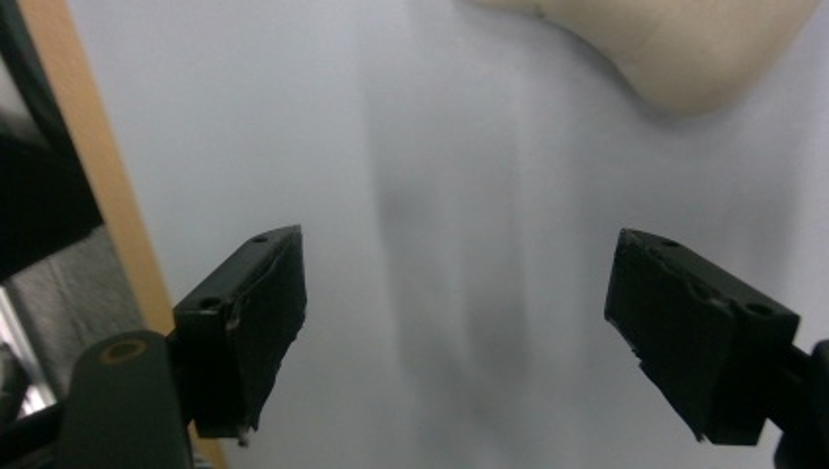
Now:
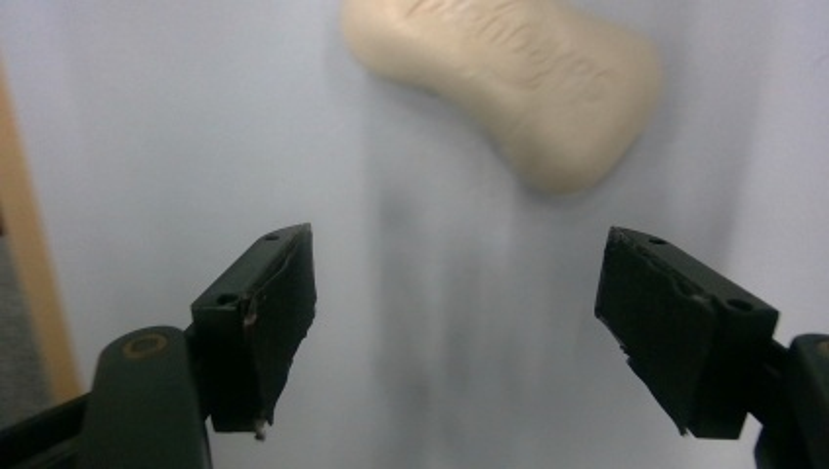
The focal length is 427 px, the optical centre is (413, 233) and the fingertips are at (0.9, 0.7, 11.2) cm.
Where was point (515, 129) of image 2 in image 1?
[651, 36]
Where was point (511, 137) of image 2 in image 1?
[643, 48]
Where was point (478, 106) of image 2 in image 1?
[603, 14]
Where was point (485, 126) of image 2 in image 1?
[604, 45]
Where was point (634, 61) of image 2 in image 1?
out of view
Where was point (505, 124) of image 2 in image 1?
[639, 31]
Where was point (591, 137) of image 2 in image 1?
[754, 30]
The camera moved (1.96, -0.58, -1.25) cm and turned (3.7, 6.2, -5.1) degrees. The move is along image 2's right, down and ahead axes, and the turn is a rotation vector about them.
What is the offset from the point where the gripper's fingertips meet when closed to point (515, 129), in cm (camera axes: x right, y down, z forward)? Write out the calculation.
Match in image 1: (651, 36)
Lens distortion: small
Corrected for the turn = (651, 36) rotated by (-3.7, -6.2, 5.1) degrees = (603, 96)
Disparity in x = 603 − 515 = 88 px
Pixels from centre = 603 − 413 = 190 px
Depth = (focal length × move right − pixels from centre × move ahead) ÷ disparity = (427 × 1.96 − 190 × (-1.25)) ÷ 88 = (836.92 − (-237.5)) ÷ 88 = 1074.42 ÷ 88 = 12.2 cm
Right of the camera = (x − centre x) × depth ÷ focal length = (515 − 413) × 12.2 ÷ 427 = 2.9 cm
Down from the camera = (y − centre y) × depth ÷ focal length = (129 − 233) × 12.2 ÷ 427 = -3.0 cm
From the fingertips = (right, down, depth) − fingertips = (2.9, -3.0, 12.2) − (0.9, 0.7, 11.2) = (2.0, -3.7, 1.0) cm
Is that point where the fingertips would close? no
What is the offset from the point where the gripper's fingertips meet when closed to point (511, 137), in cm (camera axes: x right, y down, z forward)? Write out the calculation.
Match in image 1: (643, 48)
Lens distortion: small
Corrected for the turn = (643, 48) rotated by (-3.7, -6.2, 5.1) degrees = (595, 106)
Disparity in x = 595 − 511 = 84 px
Pixels from centre = 595 − 413 = 182 px
Depth = (focal length × move right − pixels from centre × move ahead) ÷ disparity = (427 × 1.96 − 182 × (-1.25)) ÷ 84 = (836.92 − (-227.5)) ÷ 84 = 1064.42 ÷ 84 = 12.7 cm
Right of the camera = (x − centre x) × depth ÷ focal length = (511 − 413) × 12.7 ÷ 427 = 2.9 cm
Down from the camera = (y − centre y) × depth ÷ focal length = (137 − 233) × 12.7 ÷ 427 = -2.9 cm
From the fingertips = (right, down, depth) − fingertips = (2.9, -2.9, 12.7) − (0.9, 0.7, 11.2) = (2.0, -3.6, 1.5) cm
Is that point where the fingertips would close? no
